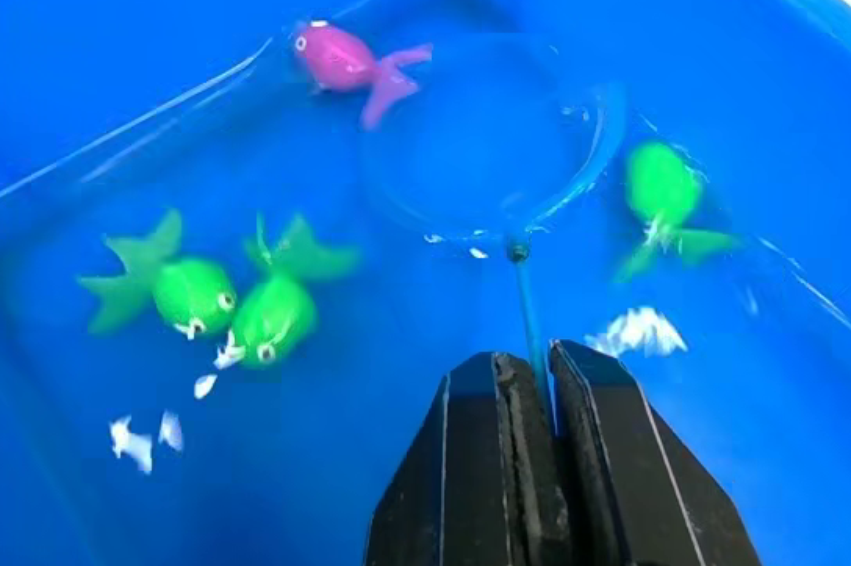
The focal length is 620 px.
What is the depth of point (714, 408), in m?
0.139
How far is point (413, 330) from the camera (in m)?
0.144
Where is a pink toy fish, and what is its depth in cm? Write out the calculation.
Location: (337, 58)
Edges: (305, 66), (415, 90)
Apparent size = sqrt((415 - 305)^2 + (90 - 66)^2) = 113 px
Real size ≈ 3.1 cm
Depth = focal length * real size / apparent size = 620 * 3.1 / 113 = 17.0 cm
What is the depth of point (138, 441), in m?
0.138
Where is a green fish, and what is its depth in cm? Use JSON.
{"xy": [191, 291], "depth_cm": 14.1}
